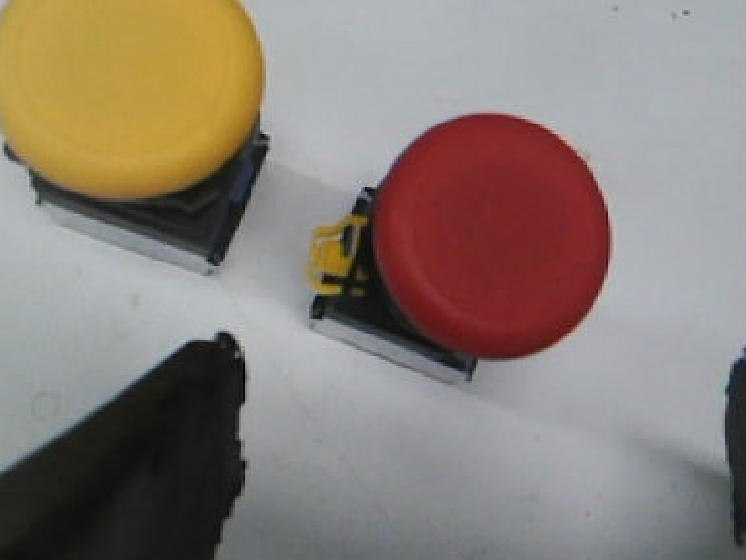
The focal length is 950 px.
Q1. For someone facing the lens head-on, which arm, left or right, would have to reach across their body to touch the yellow button at column 125, row 53?
A1. Left.

Q2. Suppose a tracker confused the two and placed the red button at column 490, row 222 at the yellow button at column 125, row 53's location. In the image, is its error toward the left or right?
A2. Left.

Q3. Were the photo reflected across its horizontal midline, where would the red button at column 490, row 222 end up, left or right?
A3. Right.

